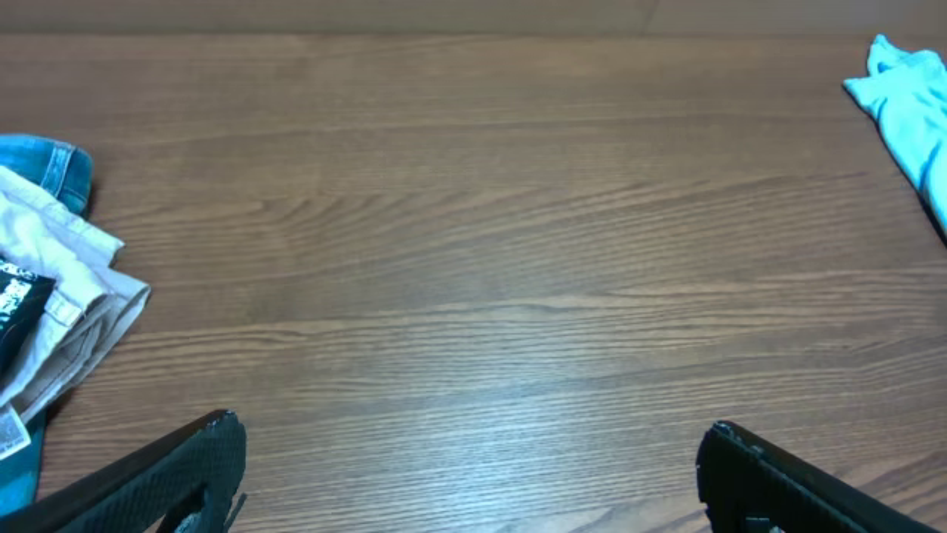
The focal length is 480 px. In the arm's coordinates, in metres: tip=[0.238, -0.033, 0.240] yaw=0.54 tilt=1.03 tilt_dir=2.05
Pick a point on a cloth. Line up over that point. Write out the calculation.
Cloth: at (51, 162)
Spot straight below the gripper: (429, 530)
Error right in the picture ~ -0.308 m
Error up in the picture ~ 0.241 m
Picture right, in the arm's axes = (cos(yaw), sin(yaw)) = (cos(0.54), sin(0.54)) = (0.858, 0.514)
Picture up, in the arm's axes = (-sin(yaw), cos(yaw)) = (-0.514, 0.858)
Move = error right * picture right + error up * picture up = -0.308 * (0.858, 0.514) + 0.241 * (-0.514, 0.858) = (-0.388, 0.048) m
New position = tip + move = (0.238, -0.033) + (-0.388, 0.048) = (-0.150, 0.015) m
Length of the move = sqrt((-0.388)**2 + 0.048**2) = 0.391 m
Lined up before the move (within 0.02 m)? 0.391 >= 0.02, so no
